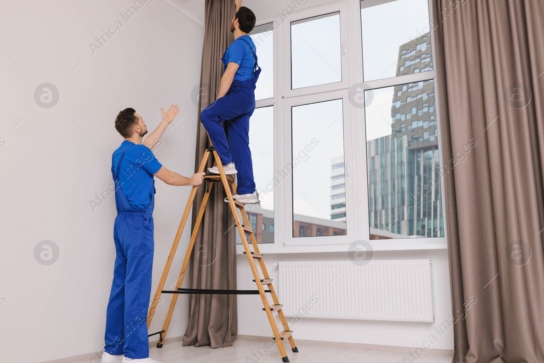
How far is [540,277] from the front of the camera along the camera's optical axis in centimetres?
241

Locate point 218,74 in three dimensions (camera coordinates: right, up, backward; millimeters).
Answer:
(-475, 943, -3727)

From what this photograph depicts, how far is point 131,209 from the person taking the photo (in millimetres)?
2647

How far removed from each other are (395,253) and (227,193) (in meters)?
1.32

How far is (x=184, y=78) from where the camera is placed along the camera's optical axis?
3.91 m

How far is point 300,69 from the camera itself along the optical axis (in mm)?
3855

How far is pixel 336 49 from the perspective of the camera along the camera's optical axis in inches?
147

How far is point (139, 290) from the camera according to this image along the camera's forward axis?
2.59 m

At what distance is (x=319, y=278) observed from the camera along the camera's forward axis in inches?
130

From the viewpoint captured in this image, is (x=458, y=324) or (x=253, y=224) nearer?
(x=458, y=324)

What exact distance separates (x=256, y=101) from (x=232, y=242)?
137 cm

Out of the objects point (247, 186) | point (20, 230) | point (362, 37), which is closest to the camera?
point (20, 230)

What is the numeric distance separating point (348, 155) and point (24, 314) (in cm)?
248

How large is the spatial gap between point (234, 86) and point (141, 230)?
1.22 meters

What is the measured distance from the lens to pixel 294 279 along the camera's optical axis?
3.38 meters

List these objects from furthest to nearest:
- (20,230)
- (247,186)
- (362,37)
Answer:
1. (362,37)
2. (247,186)
3. (20,230)

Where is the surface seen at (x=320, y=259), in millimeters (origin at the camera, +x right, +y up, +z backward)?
(385, -620, -3389)

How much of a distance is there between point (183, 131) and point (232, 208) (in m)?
1.21

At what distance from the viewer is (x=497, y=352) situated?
2.52m

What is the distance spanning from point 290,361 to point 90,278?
1.41m

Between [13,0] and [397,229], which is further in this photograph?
[397,229]

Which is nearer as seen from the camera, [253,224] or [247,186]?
[247,186]

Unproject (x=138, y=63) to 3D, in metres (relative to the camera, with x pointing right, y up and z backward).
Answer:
(-1.08, 0.95, -3.43)
